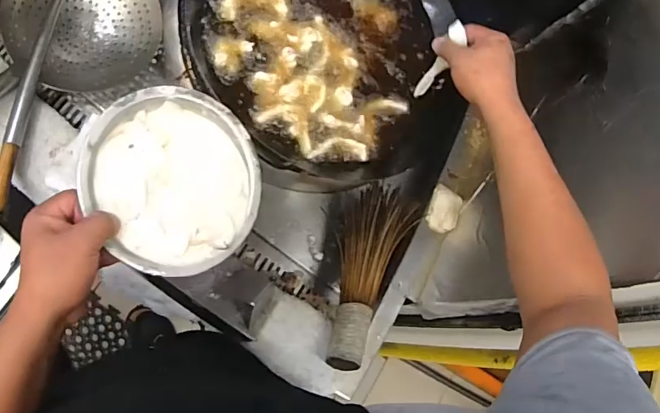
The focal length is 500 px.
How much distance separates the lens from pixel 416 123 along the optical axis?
733mm

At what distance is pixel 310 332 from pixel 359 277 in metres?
0.104

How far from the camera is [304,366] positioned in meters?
0.651

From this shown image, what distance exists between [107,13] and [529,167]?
0.608 m

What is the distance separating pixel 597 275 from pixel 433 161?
0.416 m

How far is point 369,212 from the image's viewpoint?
2.430 ft

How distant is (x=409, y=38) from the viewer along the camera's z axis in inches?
28.97

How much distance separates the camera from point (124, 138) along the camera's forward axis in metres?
0.408

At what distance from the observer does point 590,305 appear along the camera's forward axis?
1.231 ft

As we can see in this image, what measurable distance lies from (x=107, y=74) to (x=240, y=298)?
35.3 centimetres

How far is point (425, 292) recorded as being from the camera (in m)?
0.750

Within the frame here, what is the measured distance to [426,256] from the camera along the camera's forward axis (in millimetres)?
774

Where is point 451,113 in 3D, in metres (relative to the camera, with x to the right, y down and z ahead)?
(0.200, -0.147, 0.788)

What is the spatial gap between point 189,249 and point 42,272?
0.133 m

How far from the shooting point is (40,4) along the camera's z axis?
58.2 centimetres

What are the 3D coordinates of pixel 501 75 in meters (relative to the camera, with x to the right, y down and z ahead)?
(0.176, -0.126, 0.471)

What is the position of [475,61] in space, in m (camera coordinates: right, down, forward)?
(0.154, -0.145, 0.486)

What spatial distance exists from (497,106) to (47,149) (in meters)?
0.516
